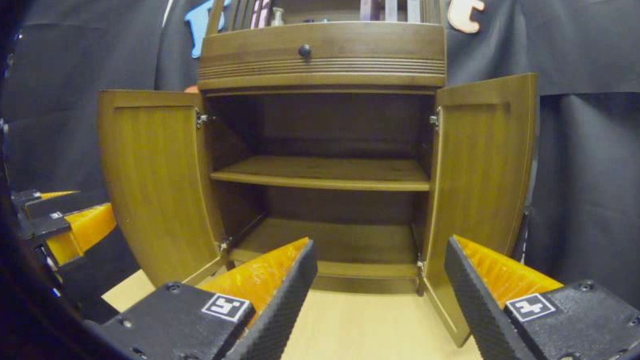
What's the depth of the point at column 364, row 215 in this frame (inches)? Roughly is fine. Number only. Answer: 37
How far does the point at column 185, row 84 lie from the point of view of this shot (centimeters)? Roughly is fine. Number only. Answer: 96
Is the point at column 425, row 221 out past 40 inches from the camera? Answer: no
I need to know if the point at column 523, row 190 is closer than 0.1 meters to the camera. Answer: no
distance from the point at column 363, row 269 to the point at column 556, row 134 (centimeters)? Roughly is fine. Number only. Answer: 92
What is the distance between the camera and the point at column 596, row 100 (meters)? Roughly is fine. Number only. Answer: 0.42
